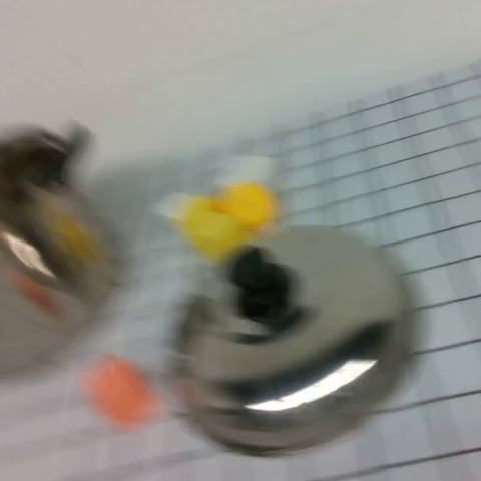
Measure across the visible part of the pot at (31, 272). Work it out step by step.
Real size ≈ 22.9 cm
Edges: (47, 131), (47, 364)
Size in pixels = 364 - 131 = 233 px
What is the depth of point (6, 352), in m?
0.563
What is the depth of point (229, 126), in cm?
76.8
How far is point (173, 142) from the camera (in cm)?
78.3
